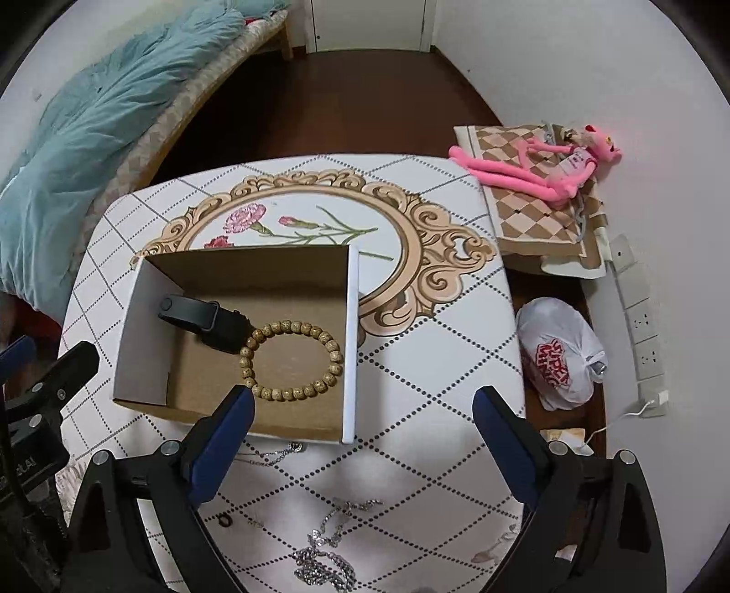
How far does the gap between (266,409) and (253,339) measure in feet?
0.19

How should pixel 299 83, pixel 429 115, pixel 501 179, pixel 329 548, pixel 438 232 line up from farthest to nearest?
pixel 299 83 → pixel 429 115 → pixel 501 179 → pixel 438 232 → pixel 329 548

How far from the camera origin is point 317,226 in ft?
0.87

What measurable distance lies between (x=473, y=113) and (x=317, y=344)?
1.45 meters

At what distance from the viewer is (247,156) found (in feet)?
3.12

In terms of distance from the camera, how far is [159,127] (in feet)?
1.32

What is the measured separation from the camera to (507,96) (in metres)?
0.80

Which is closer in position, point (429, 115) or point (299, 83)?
point (429, 115)

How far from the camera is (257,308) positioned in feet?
0.76

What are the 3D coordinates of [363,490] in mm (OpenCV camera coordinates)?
(1, 137, 183)

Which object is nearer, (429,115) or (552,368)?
(552,368)

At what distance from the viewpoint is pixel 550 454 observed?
61 millimetres

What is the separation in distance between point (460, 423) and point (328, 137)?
1.13 metres

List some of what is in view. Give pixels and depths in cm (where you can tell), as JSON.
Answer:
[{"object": "cardboard box", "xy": [351, 329], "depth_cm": 15.5}, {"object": "beaded bracelet", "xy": [292, 358]}, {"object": "table", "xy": [456, 365], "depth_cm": 21.7}]

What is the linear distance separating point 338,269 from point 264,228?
0.12 m

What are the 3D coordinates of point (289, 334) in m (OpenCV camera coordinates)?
(-0.059, 0.020, 0.224)

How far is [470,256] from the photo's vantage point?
0.827 feet

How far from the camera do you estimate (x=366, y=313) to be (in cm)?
23.4
